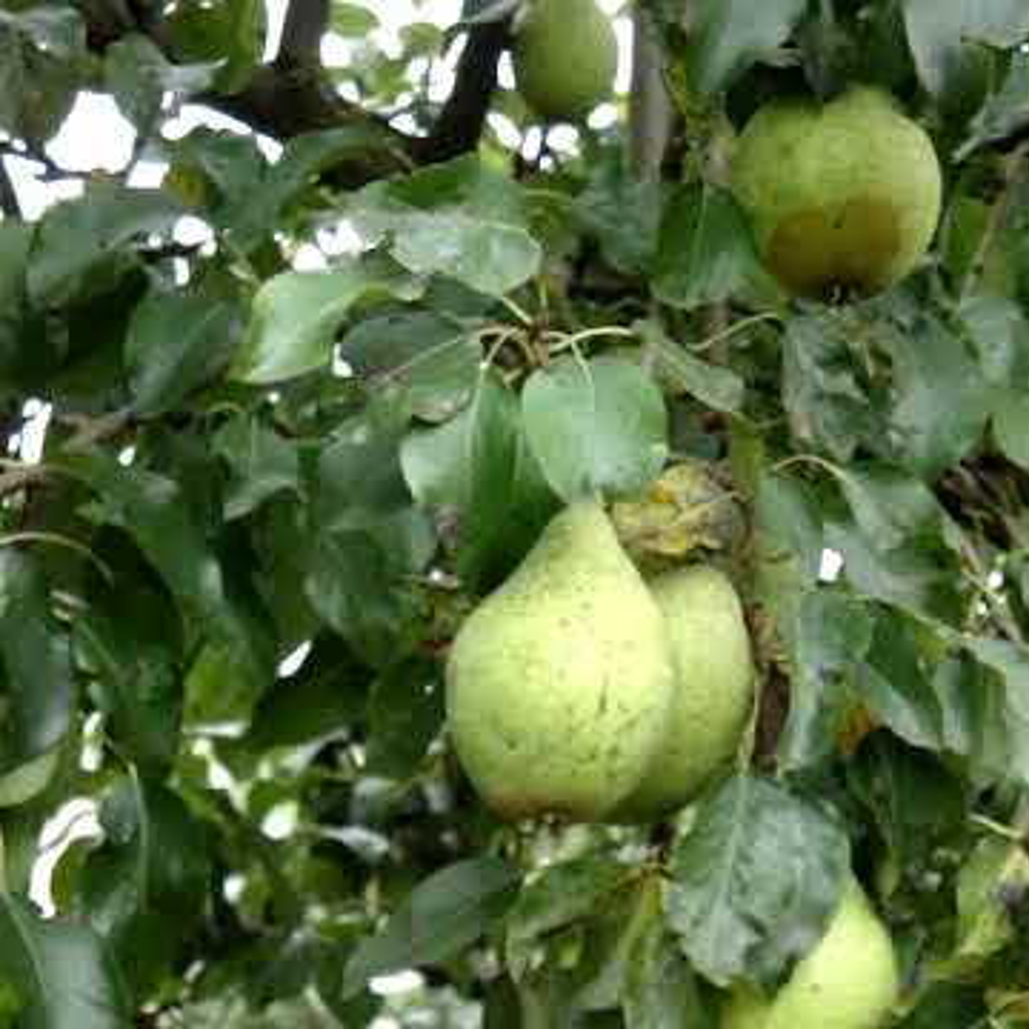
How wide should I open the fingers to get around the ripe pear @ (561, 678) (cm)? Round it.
7 cm
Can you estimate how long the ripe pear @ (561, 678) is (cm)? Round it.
9 cm
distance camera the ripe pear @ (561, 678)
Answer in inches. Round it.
46 in
